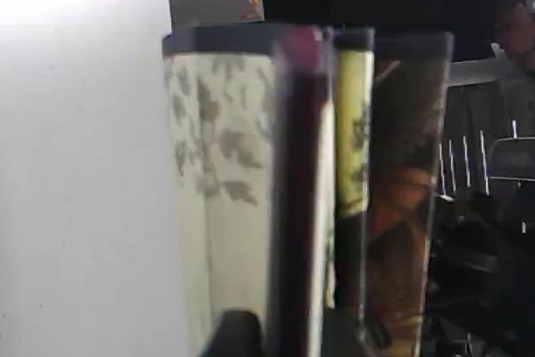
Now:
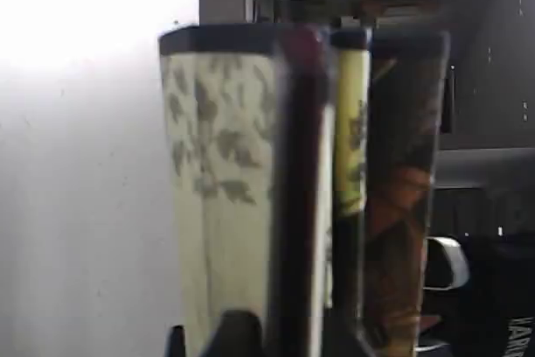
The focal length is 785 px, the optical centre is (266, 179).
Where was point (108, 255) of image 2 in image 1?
[71, 160]
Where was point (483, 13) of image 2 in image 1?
out of view
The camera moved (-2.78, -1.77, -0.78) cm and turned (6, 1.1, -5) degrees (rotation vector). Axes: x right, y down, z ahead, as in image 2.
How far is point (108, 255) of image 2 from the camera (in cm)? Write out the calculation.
Same point in image 1: (71, 160)
Lens distortion: small
Without the rotation = (71, 160) rotated by (-6, -1.1, 5) degrees = (53, 225)
Parallax in x = 53 - 108 = -55 px
Pixels from centre = 53 - 266 = -213 px
Depth = (focal length * move right - pixels from centre * move ahead) / parallax = (785 * (-2.78) - (-213) * (-0.78)) / (-55) = (-2182.3 - 166.14) / (-55) = -2348.44 / (-55) = 42.7 cm
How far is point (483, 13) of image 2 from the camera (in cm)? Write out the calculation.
Same point in image 1: out of view, so can't triangulate
Estimated depth ≈ 565.2 cm
